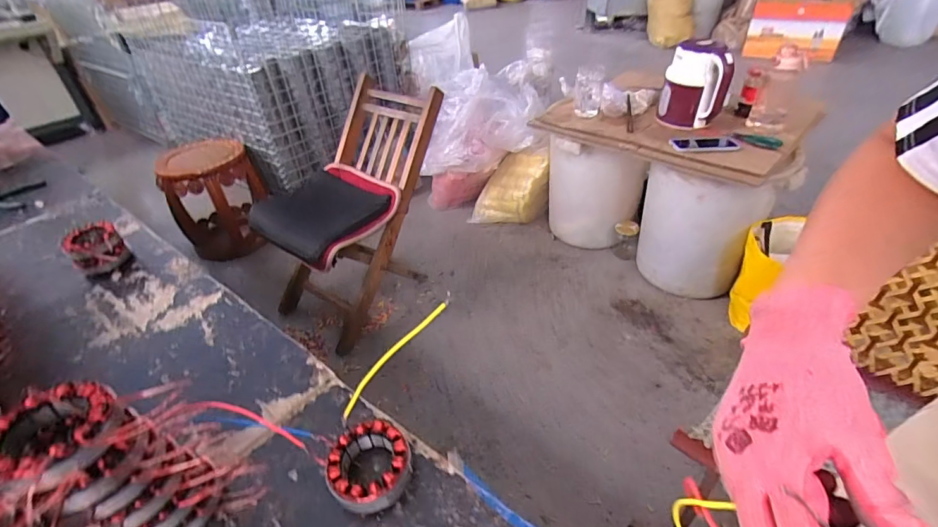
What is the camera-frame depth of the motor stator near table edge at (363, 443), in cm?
47.9
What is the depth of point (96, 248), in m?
0.807
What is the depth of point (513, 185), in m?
1.796
